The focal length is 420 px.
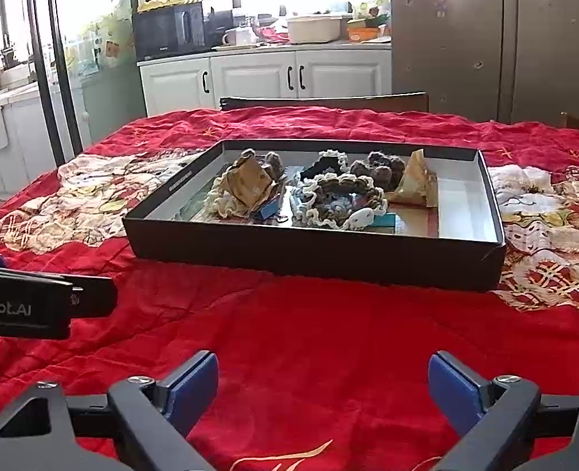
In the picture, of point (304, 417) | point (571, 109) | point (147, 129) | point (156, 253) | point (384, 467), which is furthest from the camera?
point (571, 109)

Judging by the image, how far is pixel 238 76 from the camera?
1.97m

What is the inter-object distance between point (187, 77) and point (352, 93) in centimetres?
84.9

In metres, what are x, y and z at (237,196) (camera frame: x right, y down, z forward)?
(-0.052, -0.038, 0.418)

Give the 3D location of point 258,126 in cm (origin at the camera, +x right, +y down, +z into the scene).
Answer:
(-5.3, -18.2, 69.7)

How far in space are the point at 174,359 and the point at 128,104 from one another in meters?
2.33

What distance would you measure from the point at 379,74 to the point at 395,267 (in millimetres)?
1664

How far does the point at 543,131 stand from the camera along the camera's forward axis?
1.978 feet

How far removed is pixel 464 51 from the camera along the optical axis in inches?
51.01

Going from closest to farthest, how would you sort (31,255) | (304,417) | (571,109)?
(304,417), (31,255), (571,109)

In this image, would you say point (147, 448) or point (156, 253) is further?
point (156, 253)

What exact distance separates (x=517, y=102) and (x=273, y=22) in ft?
4.51

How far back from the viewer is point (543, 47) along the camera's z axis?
3.876 feet

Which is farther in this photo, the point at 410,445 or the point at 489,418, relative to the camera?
the point at 410,445

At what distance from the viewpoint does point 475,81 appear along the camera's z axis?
4.366 feet

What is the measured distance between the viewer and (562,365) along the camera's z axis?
0.713 feet

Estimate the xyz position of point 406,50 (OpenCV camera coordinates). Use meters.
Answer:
(0.398, -0.656, 1.365)

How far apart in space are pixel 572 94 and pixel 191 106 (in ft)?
5.82

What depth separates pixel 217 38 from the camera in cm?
204.6

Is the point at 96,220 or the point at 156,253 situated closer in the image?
the point at 156,253

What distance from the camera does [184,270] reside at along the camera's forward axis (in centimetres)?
35.5

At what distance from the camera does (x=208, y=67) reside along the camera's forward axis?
78.38 inches

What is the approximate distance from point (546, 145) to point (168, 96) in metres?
1.99
